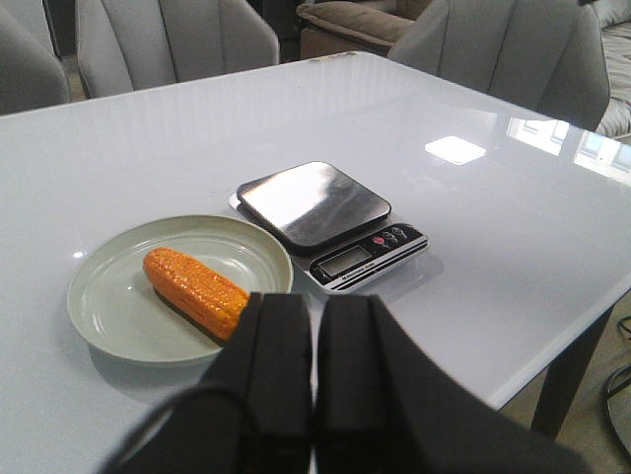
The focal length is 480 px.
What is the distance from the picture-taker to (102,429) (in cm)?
35.2

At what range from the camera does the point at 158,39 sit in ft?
3.88

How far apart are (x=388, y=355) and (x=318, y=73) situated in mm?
1007

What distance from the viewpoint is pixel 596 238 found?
581 mm

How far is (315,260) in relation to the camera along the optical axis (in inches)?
18.96

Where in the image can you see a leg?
[562, 379]

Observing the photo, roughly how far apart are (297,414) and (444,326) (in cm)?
40.2

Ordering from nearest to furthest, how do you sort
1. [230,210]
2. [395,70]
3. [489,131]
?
1. [230,210]
2. [489,131]
3. [395,70]

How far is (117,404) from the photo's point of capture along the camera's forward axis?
36.8cm

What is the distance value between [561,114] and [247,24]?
76.2 cm

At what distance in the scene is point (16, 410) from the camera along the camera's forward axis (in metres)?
0.36

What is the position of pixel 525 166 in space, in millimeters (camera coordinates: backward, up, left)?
(-725, 72, -311)

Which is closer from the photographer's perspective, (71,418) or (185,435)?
(185,435)

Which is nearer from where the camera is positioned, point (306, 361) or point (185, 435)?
point (185, 435)

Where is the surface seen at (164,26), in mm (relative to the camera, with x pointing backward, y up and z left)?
(-1191, 461, 372)

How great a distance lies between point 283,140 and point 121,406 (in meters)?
0.48

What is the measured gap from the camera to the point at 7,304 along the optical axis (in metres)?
0.45

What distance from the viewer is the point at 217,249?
0.51 m
